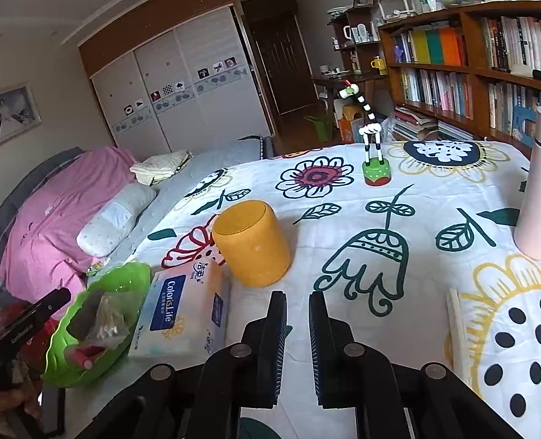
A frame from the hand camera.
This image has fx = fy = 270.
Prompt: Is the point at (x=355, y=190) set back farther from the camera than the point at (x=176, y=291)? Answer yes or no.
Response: Yes.

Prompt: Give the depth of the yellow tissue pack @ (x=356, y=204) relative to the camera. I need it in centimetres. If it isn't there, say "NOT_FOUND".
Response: NOT_FOUND

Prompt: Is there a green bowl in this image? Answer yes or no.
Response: Yes.

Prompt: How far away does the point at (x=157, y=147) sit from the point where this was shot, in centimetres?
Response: About 353.1 cm.

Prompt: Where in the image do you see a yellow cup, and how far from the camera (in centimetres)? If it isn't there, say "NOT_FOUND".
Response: (x=252, y=243), 25.9 cm

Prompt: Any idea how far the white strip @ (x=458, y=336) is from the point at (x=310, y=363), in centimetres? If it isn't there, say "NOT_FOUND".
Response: Best guess: 13.2 cm.

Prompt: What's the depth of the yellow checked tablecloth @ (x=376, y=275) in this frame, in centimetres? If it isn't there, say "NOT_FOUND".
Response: NOT_FOUND

